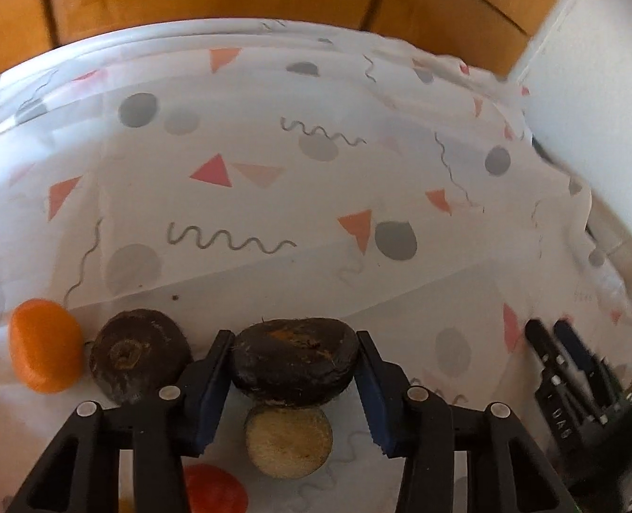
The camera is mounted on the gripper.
Of the point at (x=246, y=323) and the point at (x=308, y=107), the lower depth value goes to the point at (x=246, y=323).
From the viewpoint of this photo, the point at (x=178, y=399) is 0.07 m away.
The estimated distance from the point at (x=515, y=242) to the point at (x=485, y=370) is 0.13 m.
The 3D distance between the point at (x=417, y=49) and the point at (x=214, y=229) comes to 0.39 m.
The range from the camera to the point at (x=515, y=242) is 0.22 m.
